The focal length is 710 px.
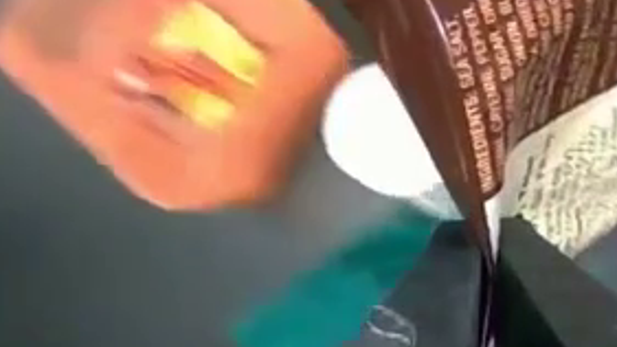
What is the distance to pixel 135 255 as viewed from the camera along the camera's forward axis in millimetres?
459

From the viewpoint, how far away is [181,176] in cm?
39.5

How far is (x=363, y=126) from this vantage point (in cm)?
27.7

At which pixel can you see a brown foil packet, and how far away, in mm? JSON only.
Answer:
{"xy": [596, 51], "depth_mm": 103}

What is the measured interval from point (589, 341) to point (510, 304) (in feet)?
0.06

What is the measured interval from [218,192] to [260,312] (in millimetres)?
69

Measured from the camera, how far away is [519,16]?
0.300ft

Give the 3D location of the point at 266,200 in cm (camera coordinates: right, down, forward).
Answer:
(-2.2, 1.5, 41.7)

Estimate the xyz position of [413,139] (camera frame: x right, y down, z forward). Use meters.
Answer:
(0.040, -0.013, 0.264)

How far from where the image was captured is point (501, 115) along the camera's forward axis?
92 mm

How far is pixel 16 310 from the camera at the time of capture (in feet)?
1.64

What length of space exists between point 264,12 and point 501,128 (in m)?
0.33

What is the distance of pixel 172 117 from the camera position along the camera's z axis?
41.5 centimetres

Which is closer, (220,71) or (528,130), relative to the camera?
(528,130)

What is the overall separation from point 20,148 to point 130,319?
0.500 ft

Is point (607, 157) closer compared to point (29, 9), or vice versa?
point (607, 157)

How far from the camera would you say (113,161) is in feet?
1.25

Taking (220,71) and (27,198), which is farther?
(27,198)
